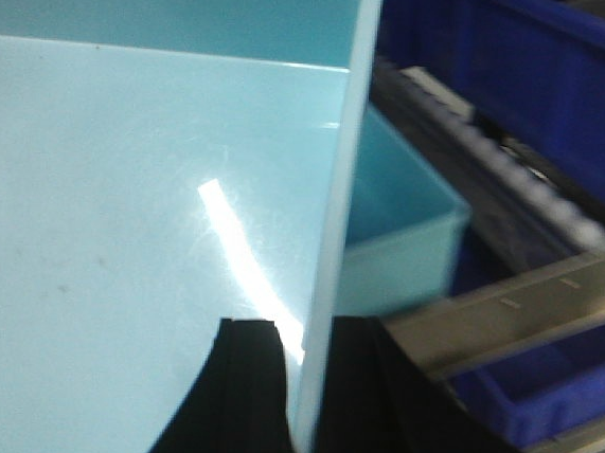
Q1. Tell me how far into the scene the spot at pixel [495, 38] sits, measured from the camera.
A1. 59.3 cm from the camera.

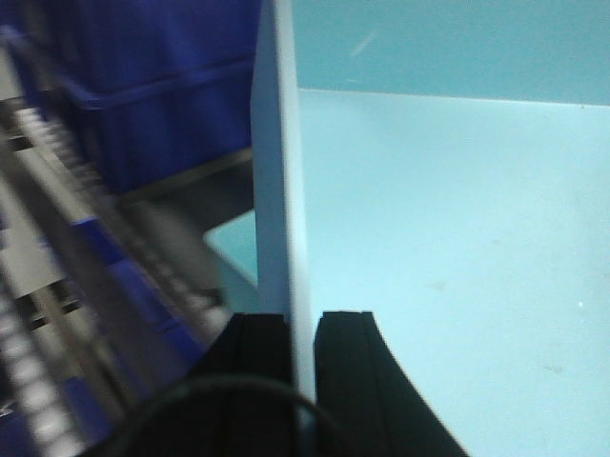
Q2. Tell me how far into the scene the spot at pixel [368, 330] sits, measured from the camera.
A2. 9.5 cm from the camera.

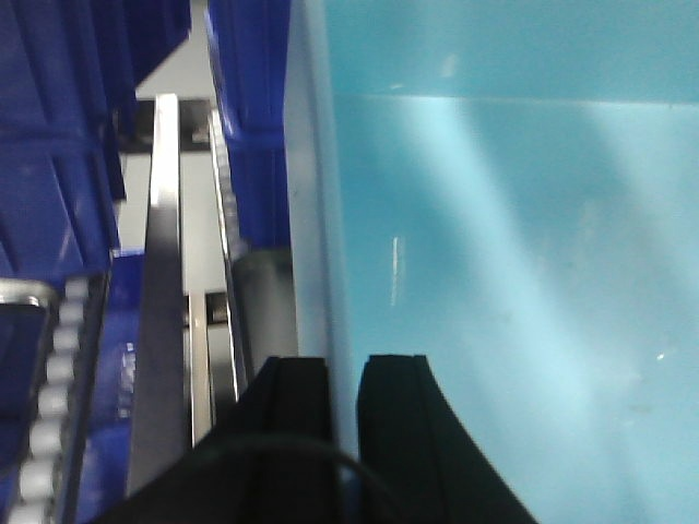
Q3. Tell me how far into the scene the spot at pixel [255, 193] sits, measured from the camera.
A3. 59.4 cm from the camera.

